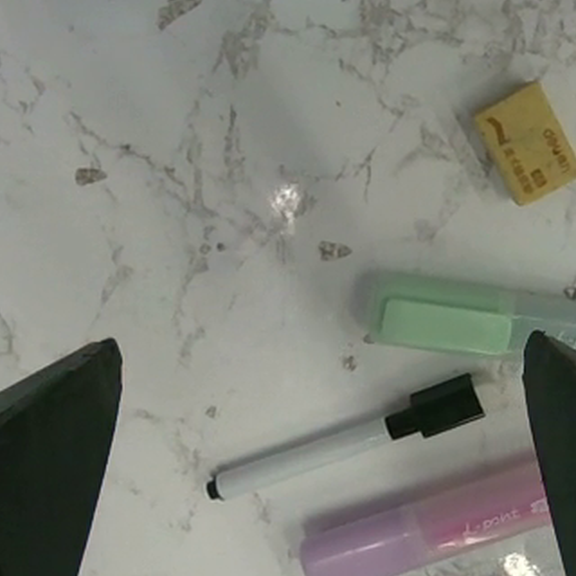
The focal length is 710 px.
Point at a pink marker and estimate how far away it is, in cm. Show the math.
Location: (436, 524)
Endpoints: (414, 501), (436, 561)
Size in the image = √((436 - 414)² + (561 - 501)²) = 64 px
True size ≈ 2.2 cm
Depth = focal length × true size / size in the image = 710 × 2.2 / 64 = 24.4 cm
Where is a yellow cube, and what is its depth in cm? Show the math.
Location: (531, 143)
Endpoints: (502, 97), (550, 192)
Size in the image = √((550 - 502)² + (192 - 97)²) = 106 px
True size ≈ 3.3 cm
Depth = focal length × true size / size in the image = 710 × 3.3 / 106 = 22.1 cm
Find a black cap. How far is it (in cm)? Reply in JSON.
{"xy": [445, 405], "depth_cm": 24.1}
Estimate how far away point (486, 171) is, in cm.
22.9
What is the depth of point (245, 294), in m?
0.244
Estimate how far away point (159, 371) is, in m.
0.254
